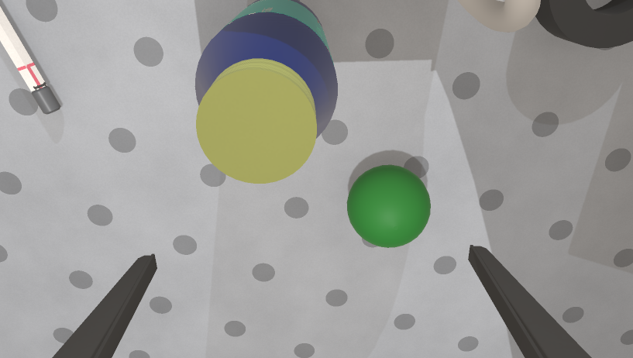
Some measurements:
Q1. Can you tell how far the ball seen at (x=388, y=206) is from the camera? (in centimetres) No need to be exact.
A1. 21 cm or so.

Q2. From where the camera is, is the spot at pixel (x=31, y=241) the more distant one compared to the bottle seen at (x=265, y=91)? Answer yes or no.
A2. yes

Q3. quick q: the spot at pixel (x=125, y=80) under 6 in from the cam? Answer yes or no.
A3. no

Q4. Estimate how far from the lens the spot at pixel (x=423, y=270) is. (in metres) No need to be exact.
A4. The spot at pixel (x=423, y=270) sits about 0.28 m away.

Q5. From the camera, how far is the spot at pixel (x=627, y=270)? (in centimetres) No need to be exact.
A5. That's 29 cm.

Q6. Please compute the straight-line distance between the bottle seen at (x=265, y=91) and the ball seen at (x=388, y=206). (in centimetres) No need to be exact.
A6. Roughly 12 cm.

